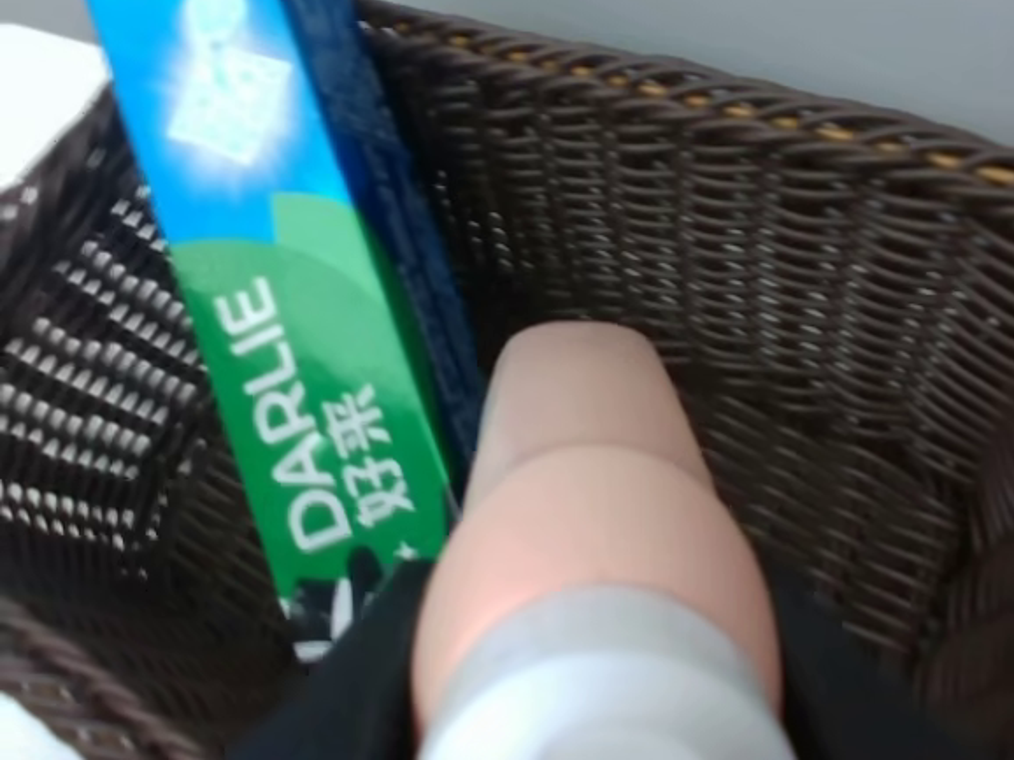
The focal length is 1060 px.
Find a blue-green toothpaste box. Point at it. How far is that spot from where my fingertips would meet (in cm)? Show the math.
Where the fingertips would meet: at (600, 617), depth ≈ 12.0 cm
Blue-green toothpaste box: at (309, 264), depth ≈ 25.8 cm
Forward = object depth - fingertip depth = 25.8 - 12.0 = 13.8 cm
Right of the fingertips ≈ -6.5 cm
Down from the fingertips ≈ -5.0 cm
Total distance = √(forward² + right² + down²) = √(13.8² + (-6.5)² + (-5.0)²) = 16.1 cm
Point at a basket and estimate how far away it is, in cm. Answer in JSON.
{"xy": [874, 293], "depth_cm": 25.4}
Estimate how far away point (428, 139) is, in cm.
31.4
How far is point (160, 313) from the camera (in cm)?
33.9
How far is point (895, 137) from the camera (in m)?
0.230
